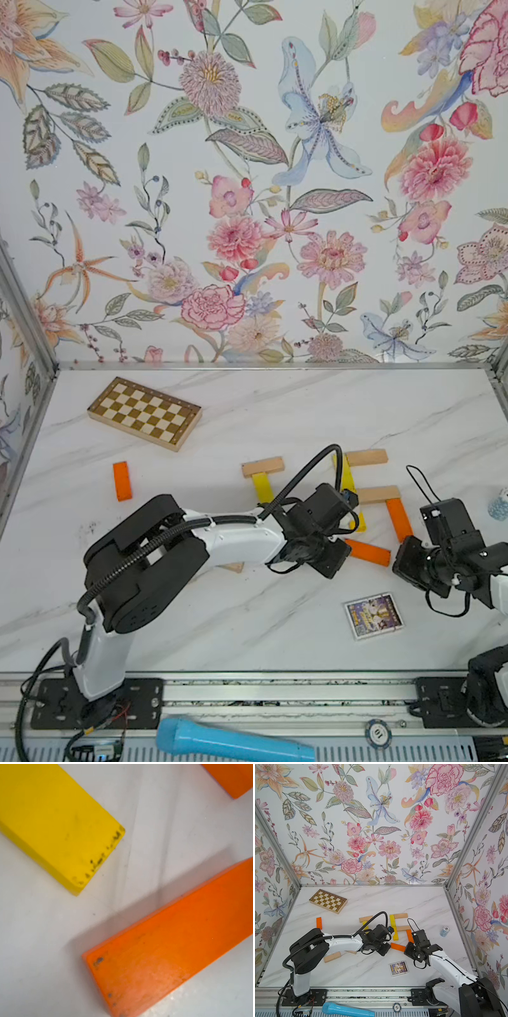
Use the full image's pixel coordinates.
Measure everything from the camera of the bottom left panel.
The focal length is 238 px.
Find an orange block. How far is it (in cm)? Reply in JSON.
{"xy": [180, 941], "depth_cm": 9.5}
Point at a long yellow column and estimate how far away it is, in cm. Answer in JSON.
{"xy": [11, 798], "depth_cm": 8.0}
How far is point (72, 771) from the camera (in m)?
0.101
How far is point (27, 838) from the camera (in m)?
0.081
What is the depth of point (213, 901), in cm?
9.9
